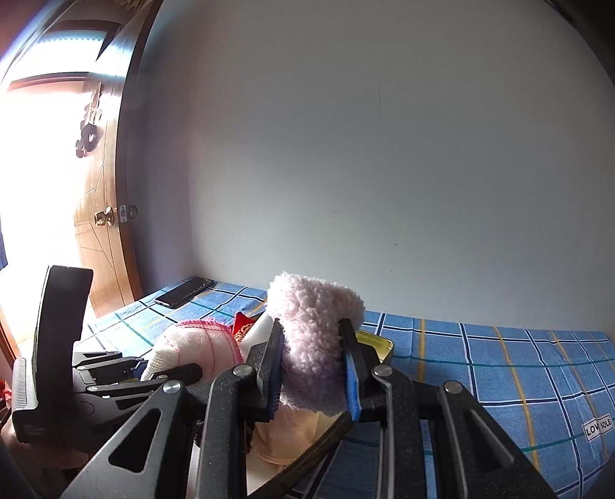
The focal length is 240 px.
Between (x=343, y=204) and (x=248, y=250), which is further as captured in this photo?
(x=248, y=250)

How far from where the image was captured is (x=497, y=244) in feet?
1.028

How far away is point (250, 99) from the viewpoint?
41.7cm

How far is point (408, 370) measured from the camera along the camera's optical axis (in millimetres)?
277

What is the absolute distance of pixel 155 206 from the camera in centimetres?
63.9

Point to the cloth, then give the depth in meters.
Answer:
[196,346], 0.191 meters

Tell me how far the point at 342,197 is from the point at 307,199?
7.0 cm

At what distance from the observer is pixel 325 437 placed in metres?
0.153

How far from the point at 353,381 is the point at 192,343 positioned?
6.78 inches

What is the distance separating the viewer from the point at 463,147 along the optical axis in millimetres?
294

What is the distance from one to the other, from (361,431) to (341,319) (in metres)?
0.176

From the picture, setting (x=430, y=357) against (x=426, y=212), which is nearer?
(x=430, y=357)

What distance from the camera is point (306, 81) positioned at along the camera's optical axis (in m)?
0.362

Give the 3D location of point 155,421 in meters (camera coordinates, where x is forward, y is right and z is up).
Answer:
(0.049, -0.048, -0.049)

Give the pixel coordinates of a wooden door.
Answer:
(100, 215)

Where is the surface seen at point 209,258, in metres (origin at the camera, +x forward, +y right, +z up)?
(0.586, -0.267, 0.017)

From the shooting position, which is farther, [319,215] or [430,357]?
[319,215]

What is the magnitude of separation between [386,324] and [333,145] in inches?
13.19

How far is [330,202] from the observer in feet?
1.378
